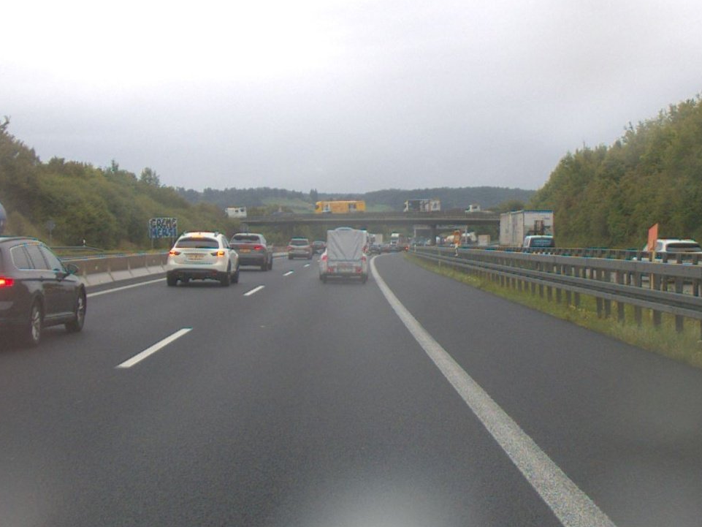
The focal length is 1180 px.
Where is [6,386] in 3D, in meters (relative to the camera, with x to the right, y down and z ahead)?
(-3.46, 1.17, 11.89)

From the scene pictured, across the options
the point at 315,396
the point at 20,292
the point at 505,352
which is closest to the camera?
the point at 315,396

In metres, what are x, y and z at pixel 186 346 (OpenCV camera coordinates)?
(-2.37, 1.13, 17.06)

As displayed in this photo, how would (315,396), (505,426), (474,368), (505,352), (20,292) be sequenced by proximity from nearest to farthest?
1. (505,426)
2. (315,396)
3. (474,368)
4. (20,292)
5. (505,352)

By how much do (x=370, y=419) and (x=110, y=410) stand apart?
2347 millimetres

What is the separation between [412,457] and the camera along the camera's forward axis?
836 centimetres

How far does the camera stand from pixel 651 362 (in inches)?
600

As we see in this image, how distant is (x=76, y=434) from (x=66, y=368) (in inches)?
187

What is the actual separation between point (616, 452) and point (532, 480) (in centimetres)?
135

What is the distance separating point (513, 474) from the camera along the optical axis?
25.6 ft

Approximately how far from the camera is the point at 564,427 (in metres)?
9.77

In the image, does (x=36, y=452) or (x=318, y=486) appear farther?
(x=36, y=452)

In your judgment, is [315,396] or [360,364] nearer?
[315,396]

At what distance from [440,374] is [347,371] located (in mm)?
1101

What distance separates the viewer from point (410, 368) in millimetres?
14392

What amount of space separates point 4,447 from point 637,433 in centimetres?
492

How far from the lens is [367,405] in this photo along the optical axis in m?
11.0

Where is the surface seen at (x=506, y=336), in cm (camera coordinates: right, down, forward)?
(251, 113, 1902)

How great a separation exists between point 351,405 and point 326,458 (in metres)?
2.59

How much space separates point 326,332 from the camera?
1959cm

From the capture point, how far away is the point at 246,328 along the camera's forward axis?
20.2 metres

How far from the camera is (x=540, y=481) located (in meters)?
7.60

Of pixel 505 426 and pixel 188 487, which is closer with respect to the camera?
pixel 188 487
